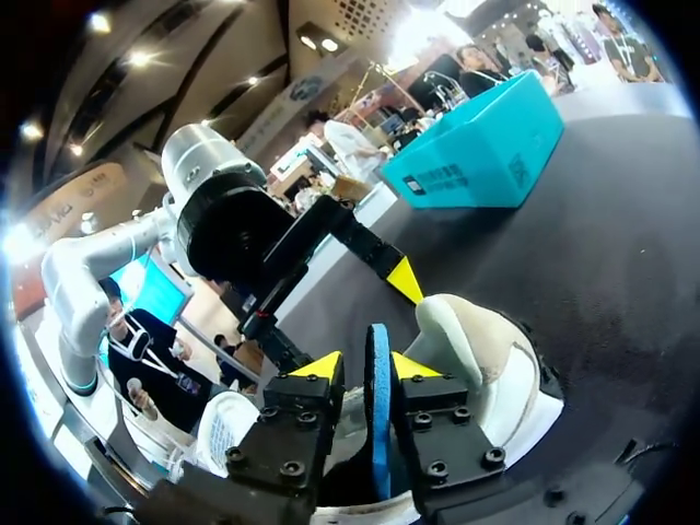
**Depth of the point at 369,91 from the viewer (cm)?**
Maybe 483.8 cm.

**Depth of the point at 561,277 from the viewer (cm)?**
Maybe 15.9 cm.

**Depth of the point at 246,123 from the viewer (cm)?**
Maybe 515.4 cm.

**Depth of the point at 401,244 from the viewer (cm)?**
Maybe 49.9 cm.

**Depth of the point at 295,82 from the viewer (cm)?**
Maybe 478.0 cm.

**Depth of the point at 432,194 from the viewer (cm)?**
Maybe 45.6 cm.

